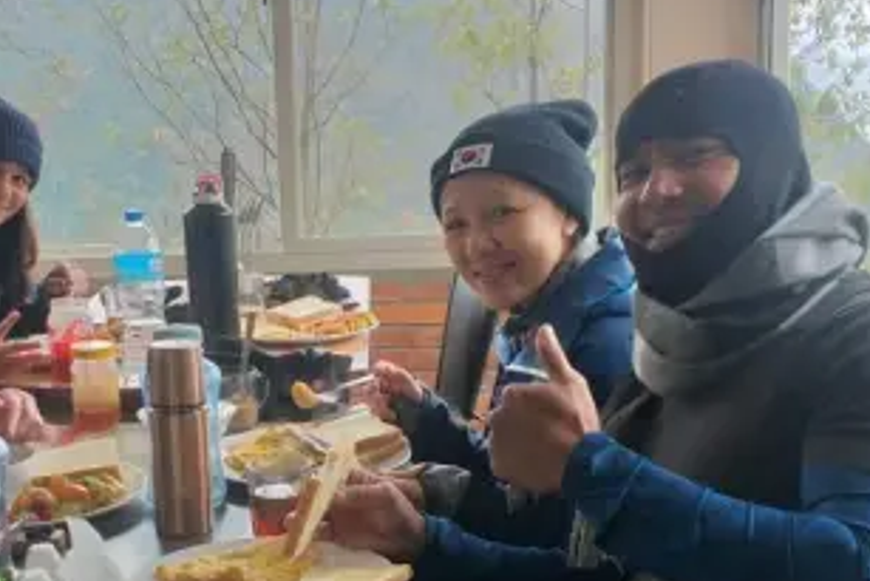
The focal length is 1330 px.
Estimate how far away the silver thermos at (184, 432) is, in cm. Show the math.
Edges: (173, 341), (185, 546)
Real size across the line of sight ~ 22.0 cm
Size in the image = sqrt((185 - 173)**2 + (546 - 341)**2) = 205 px
Distance = focal length * real size / size in the image = 1330 * 22.0 / 205 = 142.7 cm
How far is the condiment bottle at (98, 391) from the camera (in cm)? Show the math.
Edges: (93, 338), (98, 431)
Real size across the line of sight ~ 13.6 cm
Size in the image = sqrt((98 - 93)**2 + (431 - 338)**2) = 93 px
Distance = focal length * real size / size in the image = 1330 * 13.6 / 93 = 194.5 cm
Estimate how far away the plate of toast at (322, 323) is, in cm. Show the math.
Edges: (254, 323), (378, 322)
Real size across the line of sight ~ 23.5 cm
Size in the image = sqrt((378 - 254)**2 + (323 - 322)**2) = 124 px
Distance = focal length * real size / size in the image = 1330 * 23.5 / 124 = 252.1 cm
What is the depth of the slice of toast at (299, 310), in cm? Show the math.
Edges: (274, 323), (338, 304)
Real size across the line of sight ~ 13.2 cm
Size in the image = sqrt((338 - 274)**2 + (323 - 304)**2) = 67 px
Distance = focal length * real size / size in the image = 1330 * 13.2 / 67 = 262.0 cm
